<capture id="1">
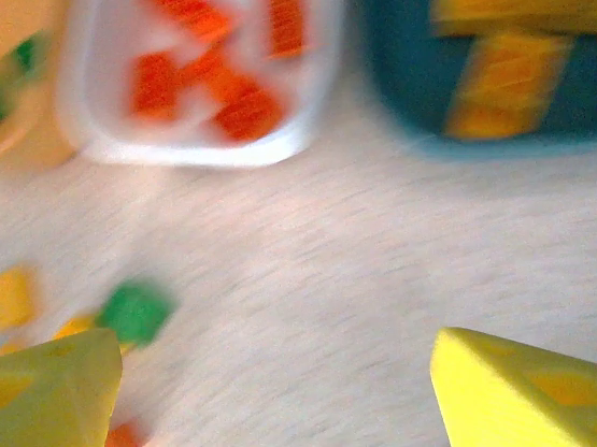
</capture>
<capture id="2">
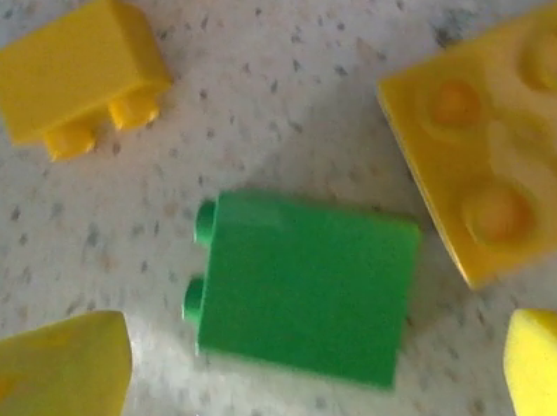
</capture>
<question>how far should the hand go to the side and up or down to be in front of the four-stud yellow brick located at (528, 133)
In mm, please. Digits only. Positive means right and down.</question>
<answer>(+28, -40)</answer>
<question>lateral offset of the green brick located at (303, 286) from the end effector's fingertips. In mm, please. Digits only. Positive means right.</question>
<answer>-2</answer>
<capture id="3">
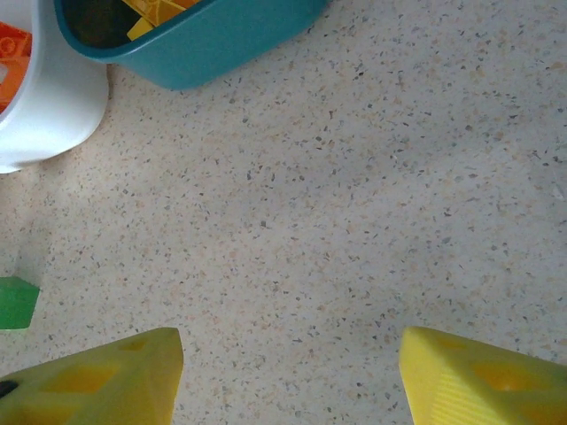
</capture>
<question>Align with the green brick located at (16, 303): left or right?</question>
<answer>left</answer>
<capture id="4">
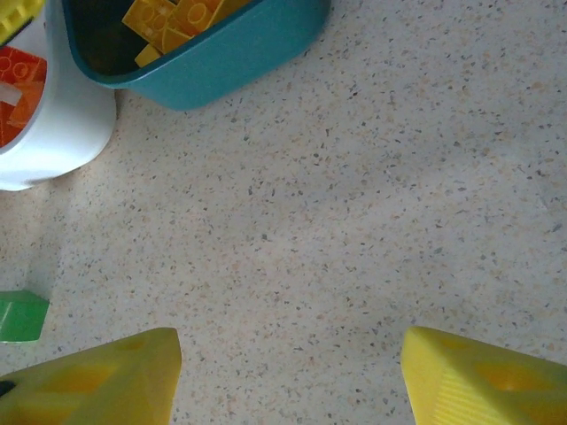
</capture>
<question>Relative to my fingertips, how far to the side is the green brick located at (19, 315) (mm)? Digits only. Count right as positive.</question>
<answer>-203</answer>
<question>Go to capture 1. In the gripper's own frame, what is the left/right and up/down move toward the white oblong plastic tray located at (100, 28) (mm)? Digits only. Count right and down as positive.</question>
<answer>(-116, -47)</answer>
